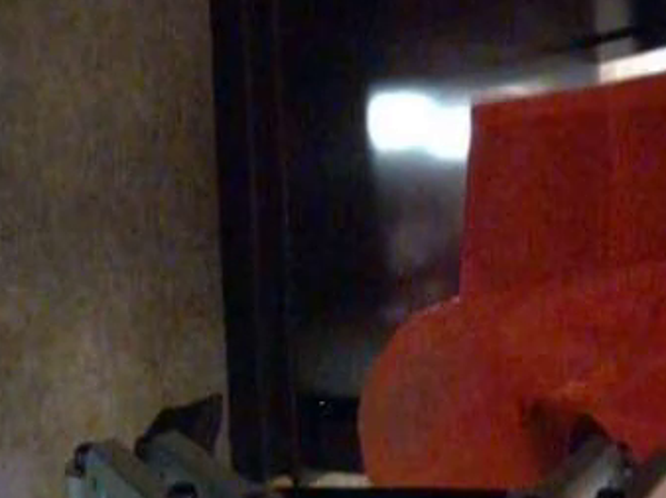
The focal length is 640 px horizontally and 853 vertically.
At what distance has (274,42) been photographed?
1.673 feet

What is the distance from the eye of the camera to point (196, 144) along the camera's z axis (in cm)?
51.6

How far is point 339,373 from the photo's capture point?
57.0cm

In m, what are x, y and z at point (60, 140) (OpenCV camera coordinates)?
(-0.179, -0.054, 0.421)

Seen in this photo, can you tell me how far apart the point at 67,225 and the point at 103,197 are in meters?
0.03

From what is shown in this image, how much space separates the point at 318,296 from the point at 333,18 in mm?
183

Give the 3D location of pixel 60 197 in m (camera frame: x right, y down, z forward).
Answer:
(-0.177, -0.025, 0.417)

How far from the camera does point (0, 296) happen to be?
38.4cm

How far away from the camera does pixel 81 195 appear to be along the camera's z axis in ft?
1.41

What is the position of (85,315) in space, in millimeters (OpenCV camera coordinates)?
(-163, 33, 427)

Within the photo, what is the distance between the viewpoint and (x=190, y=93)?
51.4 centimetres

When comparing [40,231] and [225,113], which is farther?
[225,113]

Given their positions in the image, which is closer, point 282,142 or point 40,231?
point 40,231

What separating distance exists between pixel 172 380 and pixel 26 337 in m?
0.12

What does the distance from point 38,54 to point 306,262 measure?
9.10 inches

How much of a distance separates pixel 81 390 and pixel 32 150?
12.0cm

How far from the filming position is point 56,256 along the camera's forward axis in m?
0.41

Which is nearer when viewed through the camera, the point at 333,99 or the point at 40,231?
the point at 40,231

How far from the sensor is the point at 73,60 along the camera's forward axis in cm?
43.3

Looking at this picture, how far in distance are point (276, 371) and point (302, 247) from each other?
0.254ft

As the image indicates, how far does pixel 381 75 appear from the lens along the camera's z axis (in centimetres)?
61.6
